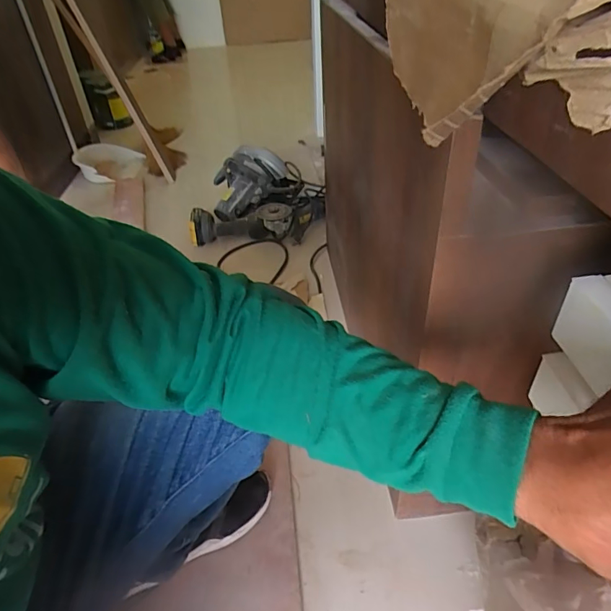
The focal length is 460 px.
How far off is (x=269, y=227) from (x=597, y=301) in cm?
107.5

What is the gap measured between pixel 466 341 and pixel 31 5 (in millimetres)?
1909

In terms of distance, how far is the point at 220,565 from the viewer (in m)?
0.656

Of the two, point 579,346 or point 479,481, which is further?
point 579,346

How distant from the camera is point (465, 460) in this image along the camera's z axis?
0.245 meters

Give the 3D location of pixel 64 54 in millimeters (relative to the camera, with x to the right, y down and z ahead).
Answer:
(-943, -982, 1786)

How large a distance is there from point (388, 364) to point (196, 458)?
0.700ft

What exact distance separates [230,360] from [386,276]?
371 mm

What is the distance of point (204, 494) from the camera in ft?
1.421

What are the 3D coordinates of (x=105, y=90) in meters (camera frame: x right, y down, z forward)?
(-0.897, -0.964, 2.046)

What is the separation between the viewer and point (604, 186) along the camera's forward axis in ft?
0.883

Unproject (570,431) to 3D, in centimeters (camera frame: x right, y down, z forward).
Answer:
(13.3, 6.3, 22.9)

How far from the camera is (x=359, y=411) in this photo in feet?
0.920

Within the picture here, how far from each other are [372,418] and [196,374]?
129mm

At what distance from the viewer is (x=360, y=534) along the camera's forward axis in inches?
27.27

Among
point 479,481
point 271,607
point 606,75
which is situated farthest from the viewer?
point 271,607

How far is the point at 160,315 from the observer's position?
0.921 feet

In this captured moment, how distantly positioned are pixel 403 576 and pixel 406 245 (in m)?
0.476

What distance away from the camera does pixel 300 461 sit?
0.772 metres

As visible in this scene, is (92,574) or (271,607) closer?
(92,574)

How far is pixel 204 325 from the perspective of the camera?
1.005ft

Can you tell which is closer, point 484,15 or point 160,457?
point 484,15

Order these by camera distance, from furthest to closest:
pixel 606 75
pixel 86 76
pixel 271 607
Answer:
1. pixel 86 76
2. pixel 271 607
3. pixel 606 75
